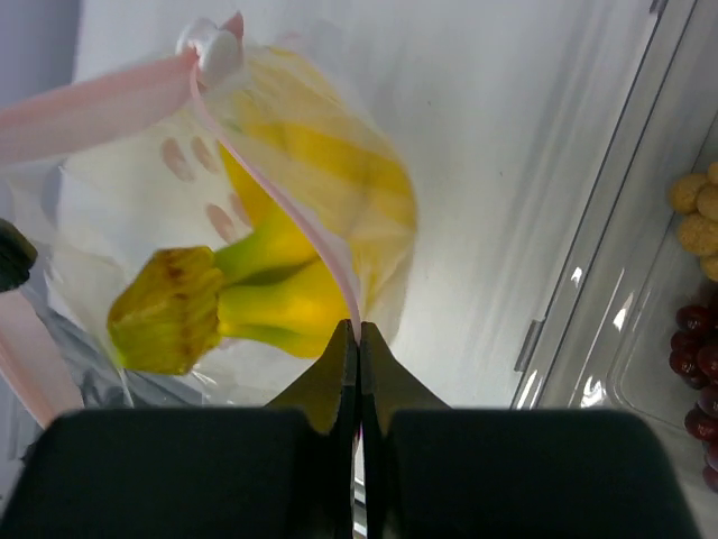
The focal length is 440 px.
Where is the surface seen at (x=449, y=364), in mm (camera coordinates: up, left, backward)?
(-79, -75, -385)

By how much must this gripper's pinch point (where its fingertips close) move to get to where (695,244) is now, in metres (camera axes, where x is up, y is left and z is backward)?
(0.038, -0.212, -0.126)

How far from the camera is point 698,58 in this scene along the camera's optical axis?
29.7 centimetres

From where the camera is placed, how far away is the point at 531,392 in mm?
358

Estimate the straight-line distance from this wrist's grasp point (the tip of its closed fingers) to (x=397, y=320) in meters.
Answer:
0.26

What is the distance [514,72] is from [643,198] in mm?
137

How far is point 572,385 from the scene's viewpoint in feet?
1.13

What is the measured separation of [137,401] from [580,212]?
1.791 ft

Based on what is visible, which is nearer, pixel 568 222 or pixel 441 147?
pixel 568 222

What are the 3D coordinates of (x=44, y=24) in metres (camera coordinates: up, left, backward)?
(0.319, 0.407, -0.555)

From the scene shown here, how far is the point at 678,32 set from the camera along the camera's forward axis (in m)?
0.30

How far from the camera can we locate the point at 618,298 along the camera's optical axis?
32.6 centimetres

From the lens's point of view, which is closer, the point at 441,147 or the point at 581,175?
the point at 581,175

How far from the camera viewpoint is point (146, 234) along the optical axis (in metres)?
0.52

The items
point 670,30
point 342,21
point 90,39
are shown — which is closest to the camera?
point 670,30

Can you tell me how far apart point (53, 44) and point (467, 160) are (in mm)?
570

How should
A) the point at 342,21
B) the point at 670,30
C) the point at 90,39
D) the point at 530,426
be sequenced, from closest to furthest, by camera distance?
the point at 530,426, the point at 670,30, the point at 342,21, the point at 90,39

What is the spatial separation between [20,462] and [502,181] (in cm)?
82.4

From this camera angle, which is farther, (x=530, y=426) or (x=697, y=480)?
(x=697, y=480)

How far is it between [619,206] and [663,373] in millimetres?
127

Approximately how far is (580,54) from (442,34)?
111mm

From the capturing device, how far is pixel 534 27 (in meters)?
0.34

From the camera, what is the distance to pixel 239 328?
190 millimetres

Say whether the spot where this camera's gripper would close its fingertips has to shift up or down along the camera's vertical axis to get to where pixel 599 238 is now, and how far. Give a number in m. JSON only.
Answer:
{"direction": "up", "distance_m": 0.046}

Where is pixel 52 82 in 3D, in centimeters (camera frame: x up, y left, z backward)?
(25.6, 41.5, -57.9)

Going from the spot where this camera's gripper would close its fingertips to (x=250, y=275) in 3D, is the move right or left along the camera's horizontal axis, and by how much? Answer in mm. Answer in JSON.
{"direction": "left", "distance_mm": 48}

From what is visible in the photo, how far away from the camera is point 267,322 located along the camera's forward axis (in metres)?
0.19
